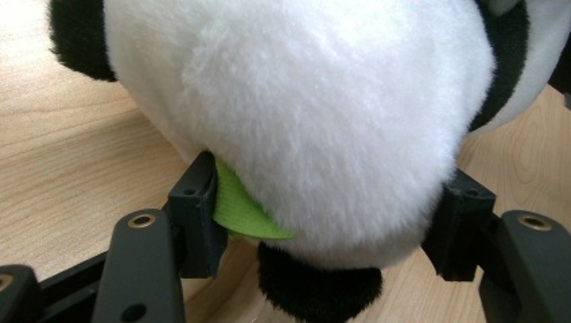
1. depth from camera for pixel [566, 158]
Roughly 29.3 cm from the viewpoint.
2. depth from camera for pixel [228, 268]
Roughly 11.7 cm from the viewpoint.
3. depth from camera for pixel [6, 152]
Roughly 11.1 cm from the viewpoint.
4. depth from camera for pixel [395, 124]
Roughly 7.6 cm from the viewpoint.
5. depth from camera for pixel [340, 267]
Roughly 8.9 cm from the viewpoint.
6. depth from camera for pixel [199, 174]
Roughly 7.9 cm from the viewpoint.
